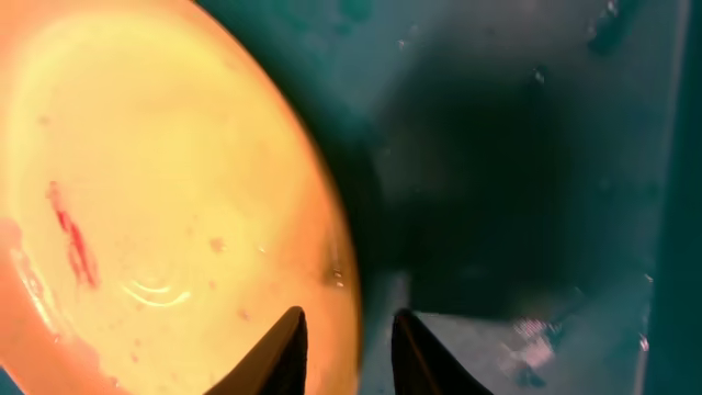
**Out of the surface at (339, 325) and the surface at (659, 180), which one is the farther away?
A) the surface at (659, 180)
B) the surface at (339, 325)**
B

**the camera and the surface at (150, 45) less than 0.3 m apart?
A) Yes
B) No**
A

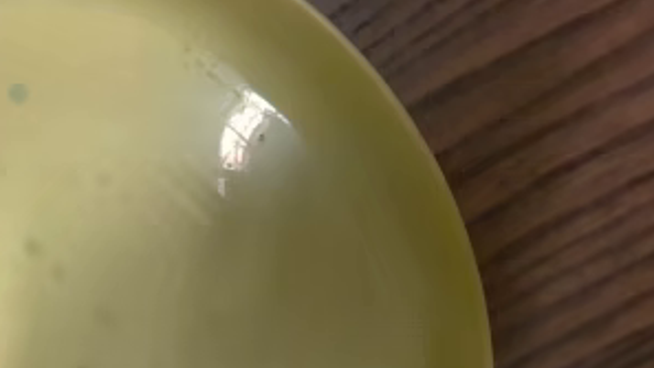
**the camera and the surface at (221, 197) less than 0.084 m apart?
A) Yes
B) No**
B

